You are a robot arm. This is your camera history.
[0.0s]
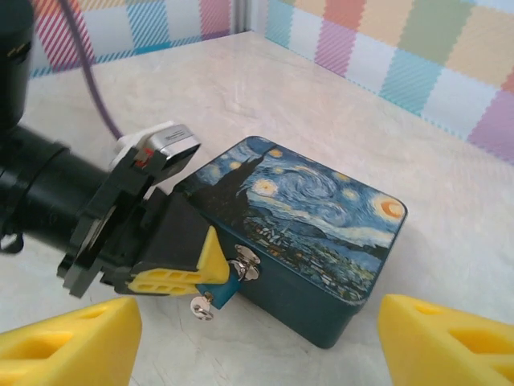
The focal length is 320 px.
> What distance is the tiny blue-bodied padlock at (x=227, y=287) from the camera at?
approximately 22.6 centimetres
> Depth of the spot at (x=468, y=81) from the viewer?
approximately 48.0 centimetres
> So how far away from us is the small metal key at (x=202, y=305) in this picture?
approximately 21.5 centimetres
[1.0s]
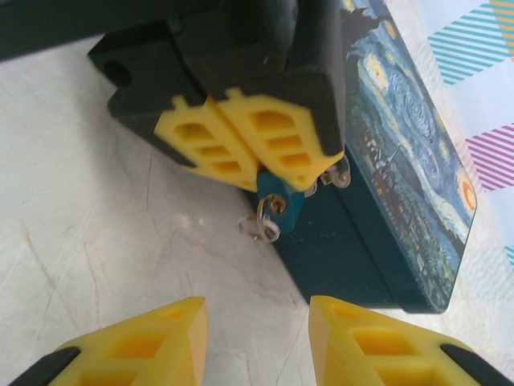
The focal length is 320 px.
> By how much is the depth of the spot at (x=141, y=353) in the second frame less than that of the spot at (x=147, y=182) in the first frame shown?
11.2 centimetres
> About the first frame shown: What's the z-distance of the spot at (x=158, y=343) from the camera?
approximately 25.7 centimetres
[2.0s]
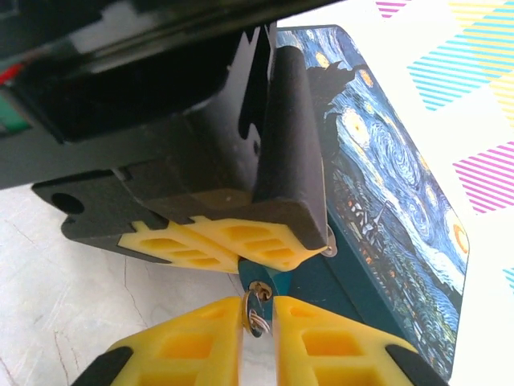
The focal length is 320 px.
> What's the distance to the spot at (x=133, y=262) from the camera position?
approximately 15.0 centimetres
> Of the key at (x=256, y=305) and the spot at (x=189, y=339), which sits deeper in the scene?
the key at (x=256, y=305)
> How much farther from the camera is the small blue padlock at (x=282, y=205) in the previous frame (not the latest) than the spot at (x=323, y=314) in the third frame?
3.2 centimetres
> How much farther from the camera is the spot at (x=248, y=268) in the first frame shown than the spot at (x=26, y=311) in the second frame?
13.6 centimetres
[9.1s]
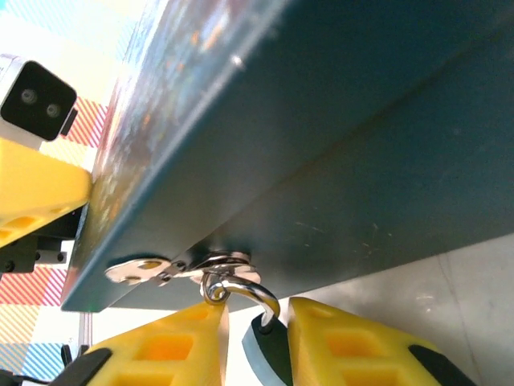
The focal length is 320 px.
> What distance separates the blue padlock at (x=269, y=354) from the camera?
approximately 10.0 centimetres
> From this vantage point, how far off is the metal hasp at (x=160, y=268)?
approximately 8.3 centimetres
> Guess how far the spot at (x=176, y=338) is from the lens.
approximately 7.2 centimetres
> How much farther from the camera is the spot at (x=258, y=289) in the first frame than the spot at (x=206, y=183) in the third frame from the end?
8.9 centimetres
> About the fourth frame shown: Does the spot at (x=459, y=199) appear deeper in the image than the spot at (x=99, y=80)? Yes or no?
no
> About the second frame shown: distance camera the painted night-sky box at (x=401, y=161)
approximately 16.1 centimetres
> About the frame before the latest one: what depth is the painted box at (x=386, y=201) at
approximately 16.1 centimetres
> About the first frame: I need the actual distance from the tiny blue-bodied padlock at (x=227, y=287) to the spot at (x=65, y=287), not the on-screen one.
approximately 10.8 centimetres
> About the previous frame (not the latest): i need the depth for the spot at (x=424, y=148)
approximately 42.7 centimetres
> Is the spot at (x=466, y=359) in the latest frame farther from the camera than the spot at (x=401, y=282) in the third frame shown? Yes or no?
no
